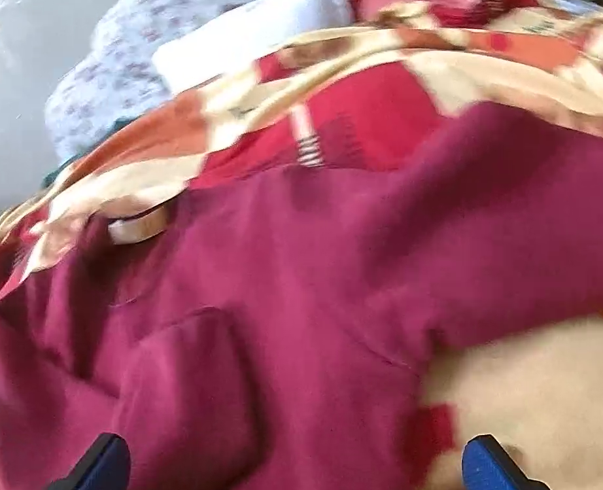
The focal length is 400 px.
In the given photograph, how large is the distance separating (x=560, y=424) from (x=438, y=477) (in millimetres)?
61

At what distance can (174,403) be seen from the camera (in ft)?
0.638

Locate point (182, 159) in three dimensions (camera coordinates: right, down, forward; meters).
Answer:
(-0.147, -0.110, 0.483)

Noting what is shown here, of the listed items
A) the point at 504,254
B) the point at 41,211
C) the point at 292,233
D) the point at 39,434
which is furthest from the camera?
the point at 41,211

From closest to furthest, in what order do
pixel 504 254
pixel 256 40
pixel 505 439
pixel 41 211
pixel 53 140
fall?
pixel 505 439, pixel 504 254, pixel 41 211, pixel 256 40, pixel 53 140

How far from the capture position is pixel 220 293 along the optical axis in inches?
9.95

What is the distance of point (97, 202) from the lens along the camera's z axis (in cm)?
44.0

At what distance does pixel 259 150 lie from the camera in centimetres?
42.9

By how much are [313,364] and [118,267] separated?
0.658 feet

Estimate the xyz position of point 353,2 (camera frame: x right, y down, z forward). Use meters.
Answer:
(0.106, -0.512, 0.726)

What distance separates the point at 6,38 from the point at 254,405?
1474 millimetres

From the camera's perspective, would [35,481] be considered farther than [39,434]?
No

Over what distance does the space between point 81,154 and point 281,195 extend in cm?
85.0

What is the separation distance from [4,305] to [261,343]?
0.937 feet

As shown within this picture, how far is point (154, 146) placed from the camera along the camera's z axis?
51.6 centimetres

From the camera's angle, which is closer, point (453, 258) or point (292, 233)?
point (453, 258)

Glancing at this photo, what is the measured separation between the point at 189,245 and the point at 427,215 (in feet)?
0.571

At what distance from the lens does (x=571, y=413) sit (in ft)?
0.448

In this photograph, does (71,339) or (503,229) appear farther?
(71,339)

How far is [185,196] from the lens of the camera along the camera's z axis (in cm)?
33.3

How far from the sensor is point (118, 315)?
0.939 feet

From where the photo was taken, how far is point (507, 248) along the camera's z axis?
0.593 feet

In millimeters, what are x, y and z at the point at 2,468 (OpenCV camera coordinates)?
(-258, 175, 230)
